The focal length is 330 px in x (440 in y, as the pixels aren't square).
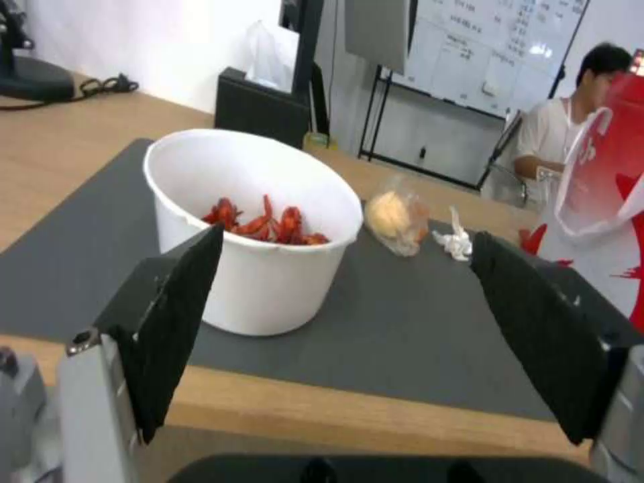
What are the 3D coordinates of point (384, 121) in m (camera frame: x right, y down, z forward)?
(0.619, -0.889, 3.210)

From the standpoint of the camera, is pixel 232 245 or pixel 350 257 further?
pixel 350 257

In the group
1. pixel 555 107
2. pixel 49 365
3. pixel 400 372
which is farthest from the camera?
pixel 555 107

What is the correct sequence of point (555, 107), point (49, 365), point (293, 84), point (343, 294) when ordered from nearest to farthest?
point (49, 365), point (343, 294), point (293, 84), point (555, 107)

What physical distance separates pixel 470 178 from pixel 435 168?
417 millimetres

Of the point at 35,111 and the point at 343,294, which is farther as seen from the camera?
the point at 35,111

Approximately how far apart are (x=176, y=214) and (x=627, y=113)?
1.818 feet

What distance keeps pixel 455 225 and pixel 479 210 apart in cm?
32.4

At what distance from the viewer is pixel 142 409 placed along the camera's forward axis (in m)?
0.08

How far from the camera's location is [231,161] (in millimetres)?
433

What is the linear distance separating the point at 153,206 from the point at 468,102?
3207mm

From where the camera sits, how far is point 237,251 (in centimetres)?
26.0

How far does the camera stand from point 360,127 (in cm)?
318.5

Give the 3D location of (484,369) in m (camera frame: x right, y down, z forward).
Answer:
(0.190, 0.112, 0.379)

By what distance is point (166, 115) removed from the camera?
71.2 cm

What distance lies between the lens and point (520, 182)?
206.6 centimetres

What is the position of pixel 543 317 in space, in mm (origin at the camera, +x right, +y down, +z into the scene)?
(61, 16, 88)

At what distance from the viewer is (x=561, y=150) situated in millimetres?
1996

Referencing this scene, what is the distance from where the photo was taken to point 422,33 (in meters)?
2.80

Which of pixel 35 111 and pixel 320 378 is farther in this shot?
pixel 35 111

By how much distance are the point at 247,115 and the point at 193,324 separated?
2.159ft

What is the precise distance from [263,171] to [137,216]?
164mm

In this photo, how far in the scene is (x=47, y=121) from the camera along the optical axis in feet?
1.74
